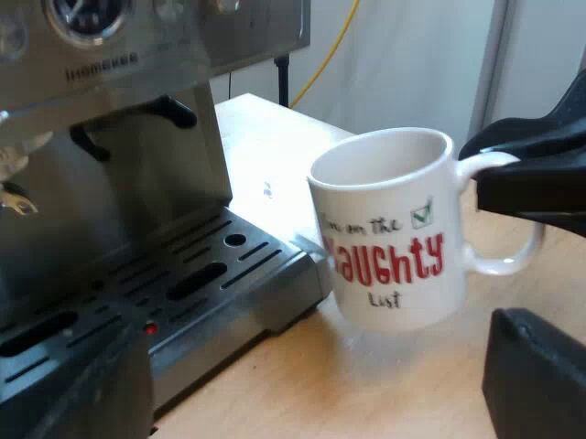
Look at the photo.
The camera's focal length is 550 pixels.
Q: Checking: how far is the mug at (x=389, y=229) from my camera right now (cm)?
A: 27.7 cm.
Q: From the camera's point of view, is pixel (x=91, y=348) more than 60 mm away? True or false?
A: True.
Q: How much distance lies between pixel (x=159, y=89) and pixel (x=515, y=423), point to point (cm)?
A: 25.3 cm.
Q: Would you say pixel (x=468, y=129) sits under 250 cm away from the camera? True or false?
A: True.
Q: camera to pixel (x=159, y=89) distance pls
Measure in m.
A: 0.301 m.
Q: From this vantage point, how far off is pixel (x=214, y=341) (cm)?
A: 39.8 cm.
